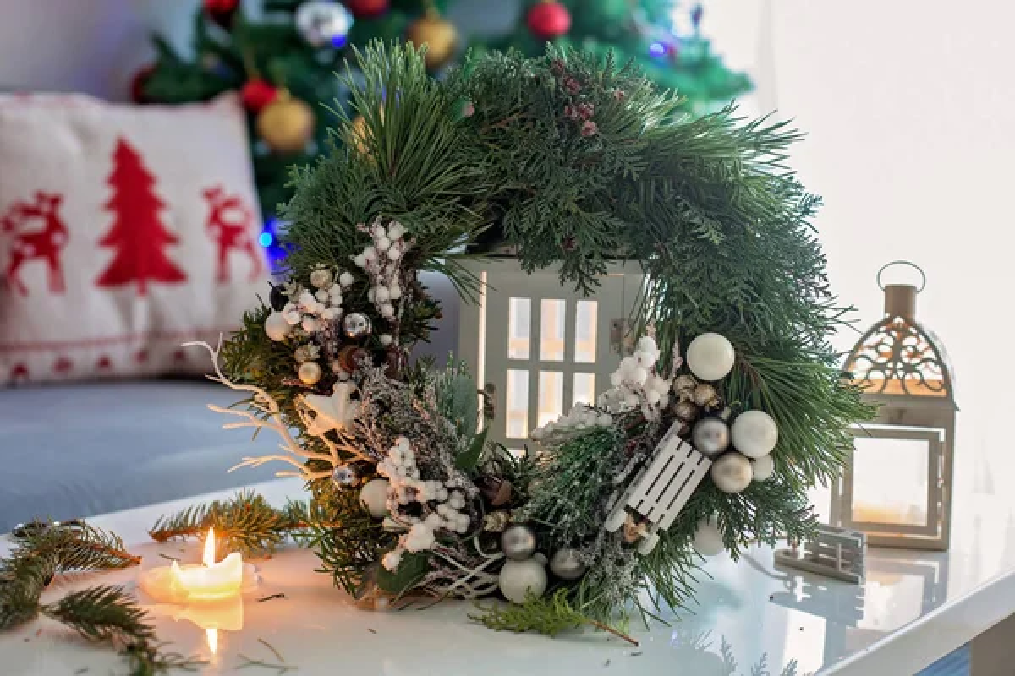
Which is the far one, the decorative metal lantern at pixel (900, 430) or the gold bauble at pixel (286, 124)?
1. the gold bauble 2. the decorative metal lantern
1
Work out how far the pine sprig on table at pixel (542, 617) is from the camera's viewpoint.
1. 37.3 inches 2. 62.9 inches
1
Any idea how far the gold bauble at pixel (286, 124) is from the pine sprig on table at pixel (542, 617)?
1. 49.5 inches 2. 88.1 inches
1
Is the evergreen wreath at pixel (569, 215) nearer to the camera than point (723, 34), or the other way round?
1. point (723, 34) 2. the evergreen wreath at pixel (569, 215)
2
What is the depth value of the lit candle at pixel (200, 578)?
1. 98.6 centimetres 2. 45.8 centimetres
1
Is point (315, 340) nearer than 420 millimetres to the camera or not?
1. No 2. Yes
1
